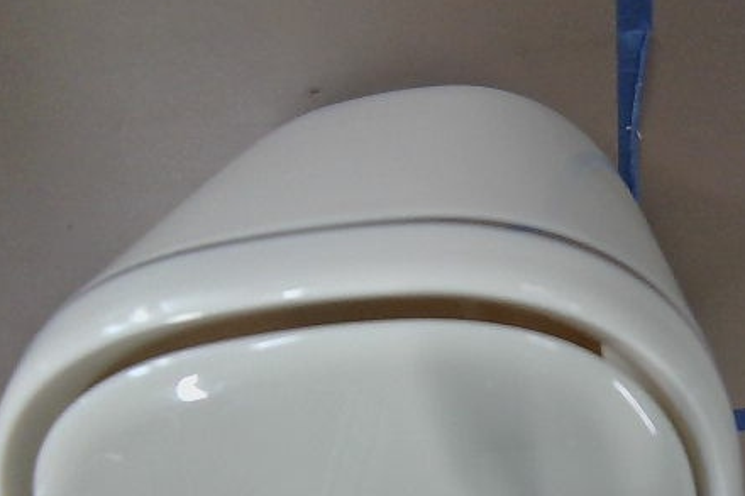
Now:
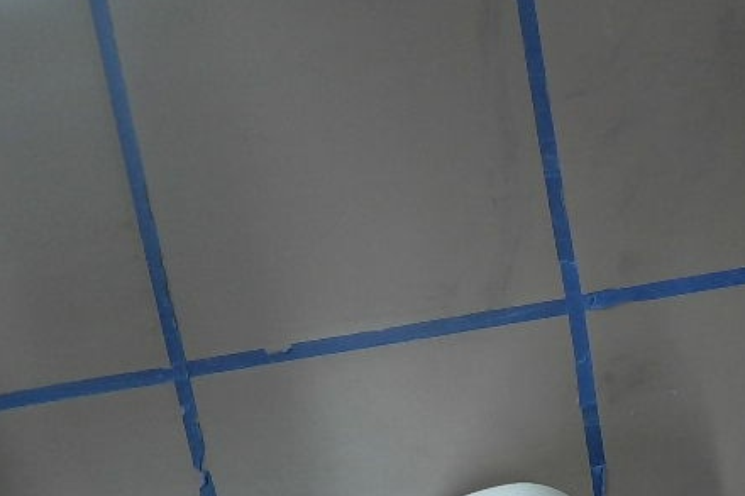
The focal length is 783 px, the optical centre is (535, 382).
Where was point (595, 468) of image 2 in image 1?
[628, 34]
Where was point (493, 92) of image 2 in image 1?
out of view
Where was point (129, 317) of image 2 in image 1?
out of view
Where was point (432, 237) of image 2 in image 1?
out of view
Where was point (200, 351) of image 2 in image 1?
out of view
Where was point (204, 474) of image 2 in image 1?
out of view
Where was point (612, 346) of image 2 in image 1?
out of view
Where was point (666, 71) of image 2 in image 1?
out of view
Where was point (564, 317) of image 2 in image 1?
out of view
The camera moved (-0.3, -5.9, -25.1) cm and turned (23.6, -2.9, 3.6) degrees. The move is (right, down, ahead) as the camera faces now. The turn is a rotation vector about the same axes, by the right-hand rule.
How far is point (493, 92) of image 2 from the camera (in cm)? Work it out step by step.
Same point in image 1: out of view, so can't triangulate
Depth ≈ 45.3 cm
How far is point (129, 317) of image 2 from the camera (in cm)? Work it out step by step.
Same point in image 1: out of view, so can't triangulate
Depth ≈ 47.0 cm
